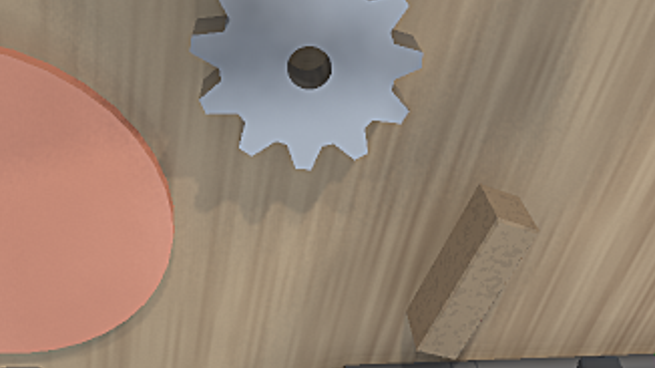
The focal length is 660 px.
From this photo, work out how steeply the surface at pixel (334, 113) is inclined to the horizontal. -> about 0°
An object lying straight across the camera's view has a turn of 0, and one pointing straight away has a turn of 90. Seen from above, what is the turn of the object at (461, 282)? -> about 68°
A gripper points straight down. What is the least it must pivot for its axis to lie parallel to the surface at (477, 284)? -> about 90°
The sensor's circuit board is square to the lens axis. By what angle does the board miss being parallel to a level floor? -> about 30°
